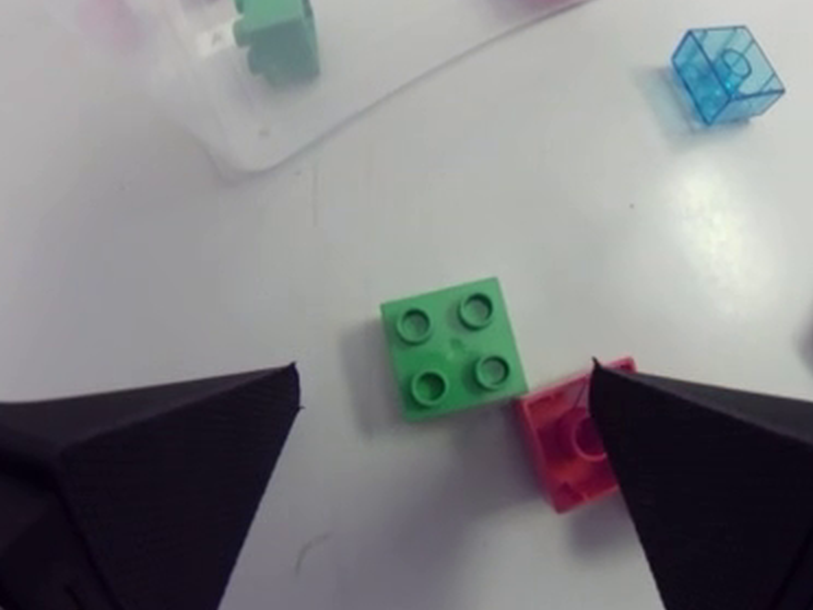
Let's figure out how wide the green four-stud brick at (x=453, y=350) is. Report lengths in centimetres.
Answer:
3.1 cm
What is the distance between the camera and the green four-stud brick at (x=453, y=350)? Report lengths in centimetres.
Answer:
12.3 cm
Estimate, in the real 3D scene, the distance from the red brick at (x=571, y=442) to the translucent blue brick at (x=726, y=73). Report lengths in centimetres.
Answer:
13.4 cm
